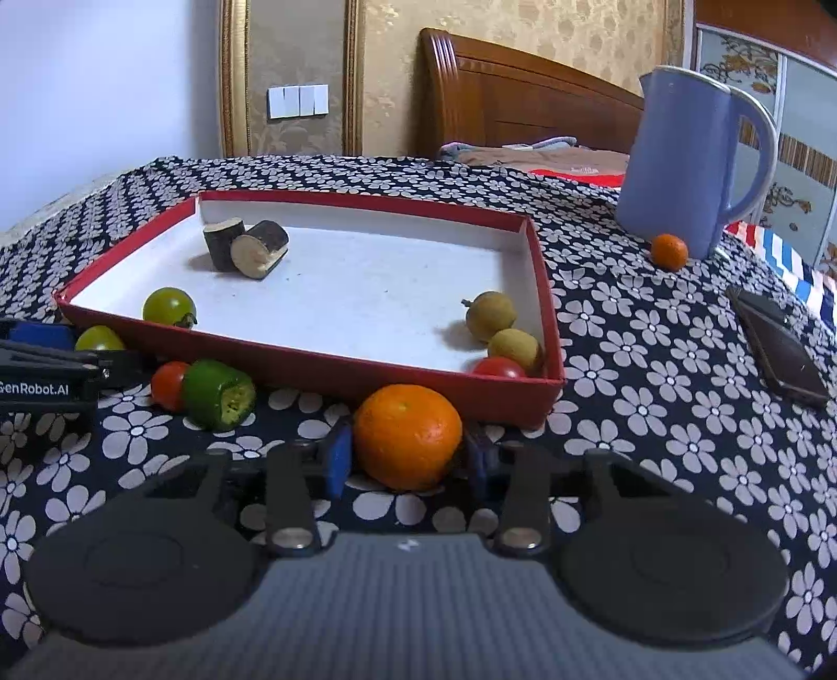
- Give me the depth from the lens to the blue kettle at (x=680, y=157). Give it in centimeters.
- Around 34.5 cm.
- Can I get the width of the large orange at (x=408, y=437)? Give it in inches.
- Around 1.5 in.
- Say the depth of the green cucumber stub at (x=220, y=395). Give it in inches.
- Around 6.2 in.
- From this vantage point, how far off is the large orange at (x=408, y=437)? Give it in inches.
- Around 4.8 in.
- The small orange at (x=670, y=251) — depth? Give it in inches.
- Around 13.1 in.
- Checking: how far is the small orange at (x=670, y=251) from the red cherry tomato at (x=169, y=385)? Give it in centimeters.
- Around 44.0 cm.
